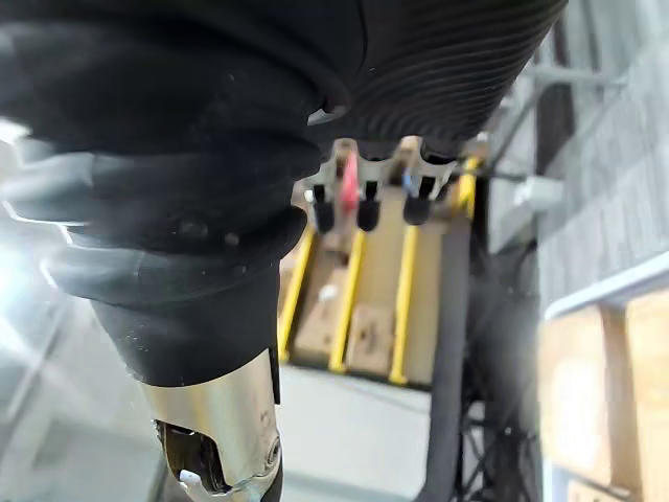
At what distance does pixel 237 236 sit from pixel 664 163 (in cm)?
121.8

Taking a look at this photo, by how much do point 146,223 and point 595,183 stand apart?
4.695 ft

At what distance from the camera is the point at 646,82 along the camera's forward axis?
90.2 centimetres

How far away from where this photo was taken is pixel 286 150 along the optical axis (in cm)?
6.2

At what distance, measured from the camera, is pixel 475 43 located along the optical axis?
0.059 metres

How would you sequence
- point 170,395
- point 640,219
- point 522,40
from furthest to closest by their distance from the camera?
point 640,219 → point 170,395 → point 522,40

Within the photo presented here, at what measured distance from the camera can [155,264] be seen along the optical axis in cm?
6.5

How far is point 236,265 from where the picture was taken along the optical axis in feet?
0.232

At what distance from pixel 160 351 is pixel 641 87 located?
1408 mm

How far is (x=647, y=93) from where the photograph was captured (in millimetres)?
893

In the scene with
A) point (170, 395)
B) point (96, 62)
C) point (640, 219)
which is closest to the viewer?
point (96, 62)

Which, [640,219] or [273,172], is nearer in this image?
[273,172]

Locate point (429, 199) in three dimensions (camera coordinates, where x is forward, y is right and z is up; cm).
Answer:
(15.8, 5.1, 3.2)

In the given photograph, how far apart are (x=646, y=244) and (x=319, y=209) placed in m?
1.120

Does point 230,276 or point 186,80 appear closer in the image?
point 186,80

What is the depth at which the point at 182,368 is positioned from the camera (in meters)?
0.084

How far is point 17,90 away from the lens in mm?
43

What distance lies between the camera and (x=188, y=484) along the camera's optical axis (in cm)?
9.5

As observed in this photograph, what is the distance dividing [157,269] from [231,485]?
0.242 ft

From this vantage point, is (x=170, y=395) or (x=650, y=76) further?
(x=650, y=76)

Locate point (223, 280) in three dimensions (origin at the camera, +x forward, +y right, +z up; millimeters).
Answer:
(71, -23, -4)

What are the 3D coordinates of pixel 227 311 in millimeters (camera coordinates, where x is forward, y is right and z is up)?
(79, -25, -12)

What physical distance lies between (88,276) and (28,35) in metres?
0.043
